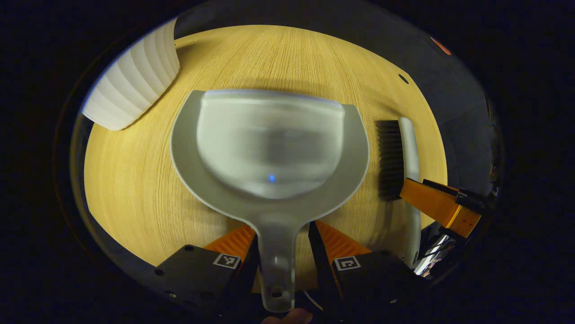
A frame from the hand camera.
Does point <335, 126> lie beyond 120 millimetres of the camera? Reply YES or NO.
YES
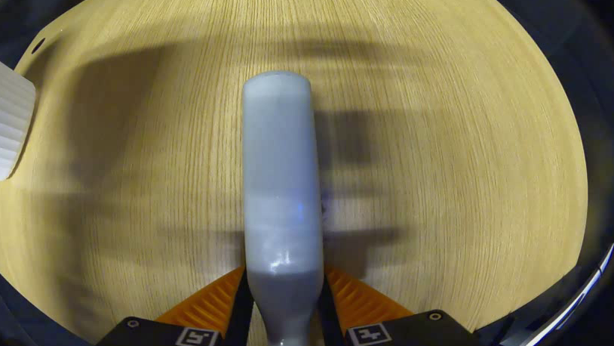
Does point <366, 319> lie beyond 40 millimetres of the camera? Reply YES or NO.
YES
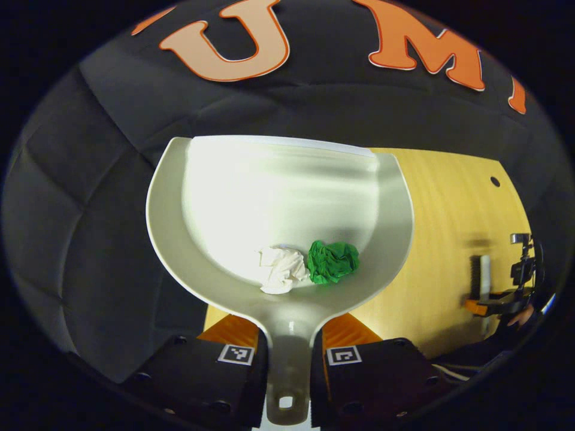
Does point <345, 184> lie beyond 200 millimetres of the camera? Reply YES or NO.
NO
